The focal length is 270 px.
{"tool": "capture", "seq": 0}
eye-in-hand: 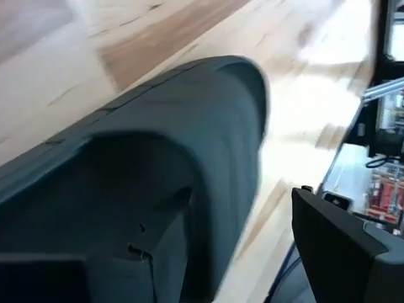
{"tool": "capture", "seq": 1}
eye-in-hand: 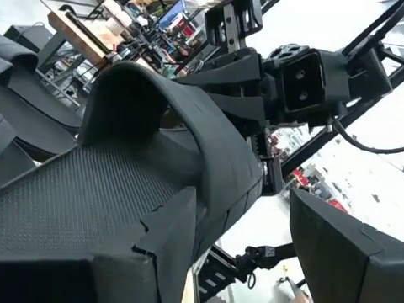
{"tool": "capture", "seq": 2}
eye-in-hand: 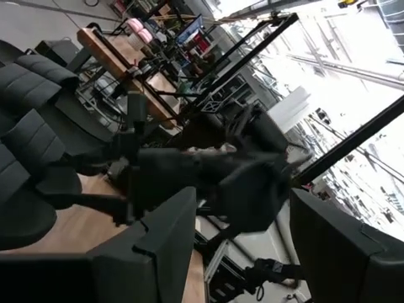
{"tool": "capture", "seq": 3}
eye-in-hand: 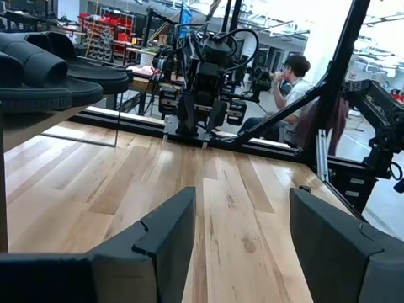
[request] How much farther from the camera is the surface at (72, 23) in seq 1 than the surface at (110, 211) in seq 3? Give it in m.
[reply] 1.193
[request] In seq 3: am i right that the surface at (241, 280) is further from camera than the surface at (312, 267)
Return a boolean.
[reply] true
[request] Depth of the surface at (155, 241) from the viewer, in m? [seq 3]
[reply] 0.065
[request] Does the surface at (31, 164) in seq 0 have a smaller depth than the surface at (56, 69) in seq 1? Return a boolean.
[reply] true
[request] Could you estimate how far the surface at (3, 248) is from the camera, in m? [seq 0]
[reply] 0.093
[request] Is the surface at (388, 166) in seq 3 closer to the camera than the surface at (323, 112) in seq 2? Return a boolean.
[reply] true
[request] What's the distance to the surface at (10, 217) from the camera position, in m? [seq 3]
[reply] 0.355
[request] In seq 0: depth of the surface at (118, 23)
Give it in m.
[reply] 0.129
